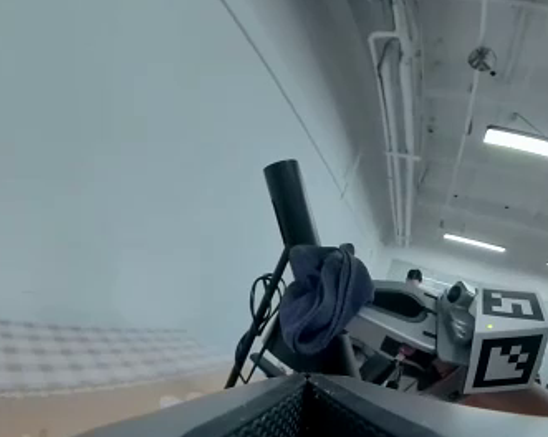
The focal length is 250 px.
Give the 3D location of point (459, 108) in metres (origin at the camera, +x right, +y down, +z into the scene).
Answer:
(2.239, -1.446, 2.534)

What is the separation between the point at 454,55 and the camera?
6.439 ft

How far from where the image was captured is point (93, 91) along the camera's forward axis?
0.682 m

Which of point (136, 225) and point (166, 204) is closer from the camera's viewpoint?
point (136, 225)

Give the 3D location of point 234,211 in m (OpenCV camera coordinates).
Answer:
(-0.205, -0.040, 1.301)

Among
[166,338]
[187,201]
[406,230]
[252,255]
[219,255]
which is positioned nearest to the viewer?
[166,338]

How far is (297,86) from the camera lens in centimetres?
157.2

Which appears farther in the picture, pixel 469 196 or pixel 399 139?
pixel 469 196

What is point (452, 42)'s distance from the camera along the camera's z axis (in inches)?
72.90

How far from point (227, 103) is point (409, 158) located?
83.39 inches

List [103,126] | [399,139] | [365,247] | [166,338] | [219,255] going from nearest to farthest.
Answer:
1. [103,126]
2. [166,338]
3. [219,255]
4. [399,139]
5. [365,247]

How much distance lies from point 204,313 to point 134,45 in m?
1.181

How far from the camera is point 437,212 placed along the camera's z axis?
4796mm

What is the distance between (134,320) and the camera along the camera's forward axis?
883 millimetres

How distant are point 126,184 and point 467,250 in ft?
19.231

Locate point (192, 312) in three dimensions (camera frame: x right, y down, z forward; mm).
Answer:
(-399, 443, 1142)

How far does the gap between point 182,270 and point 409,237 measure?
4784 mm

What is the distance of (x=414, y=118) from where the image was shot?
206.7 cm

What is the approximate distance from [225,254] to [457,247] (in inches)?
207.24

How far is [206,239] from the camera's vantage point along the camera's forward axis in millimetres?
1170

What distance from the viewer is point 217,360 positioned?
2.739 ft

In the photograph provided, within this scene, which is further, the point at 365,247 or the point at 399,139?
the point at 365,247

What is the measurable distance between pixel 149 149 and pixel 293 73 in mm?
1088
